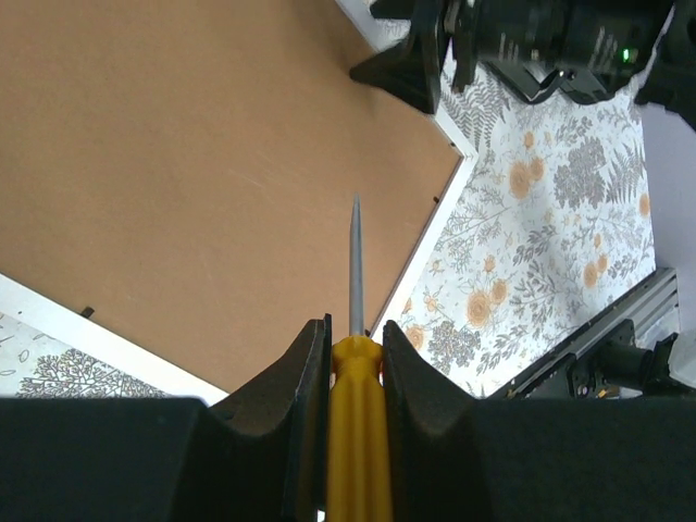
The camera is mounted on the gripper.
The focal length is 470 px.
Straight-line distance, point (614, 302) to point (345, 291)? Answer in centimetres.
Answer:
About 55.1 centimetres.
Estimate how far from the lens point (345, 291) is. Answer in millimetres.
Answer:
Roughly 401 millimetres from the viewpoint.
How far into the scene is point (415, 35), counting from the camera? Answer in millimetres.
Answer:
Looks like 298 millimetres.
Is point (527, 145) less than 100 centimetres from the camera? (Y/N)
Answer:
Y
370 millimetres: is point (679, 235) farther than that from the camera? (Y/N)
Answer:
Y
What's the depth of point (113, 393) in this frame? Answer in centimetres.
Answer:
I'd say 31.6 centimetres.
